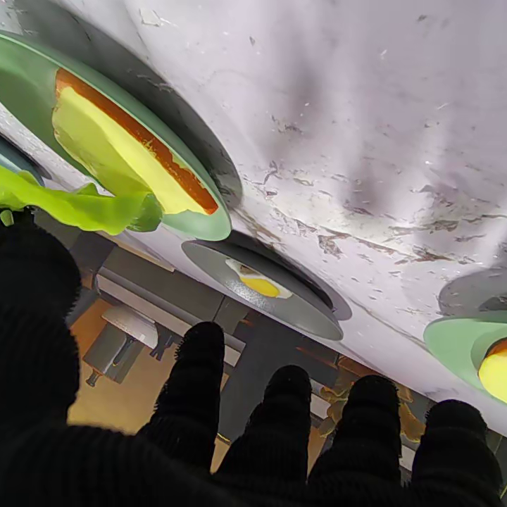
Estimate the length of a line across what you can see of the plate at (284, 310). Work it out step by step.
Physical size ≈ 16.0 cm
Edge pixels: (192, 240), (341, 332)
Size in pixels = sqrt((341 - 192)^2 + (332 - 240)^2) = 175 px
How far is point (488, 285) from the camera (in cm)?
17.5
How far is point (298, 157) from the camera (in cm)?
16.7
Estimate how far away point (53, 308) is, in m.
0.069
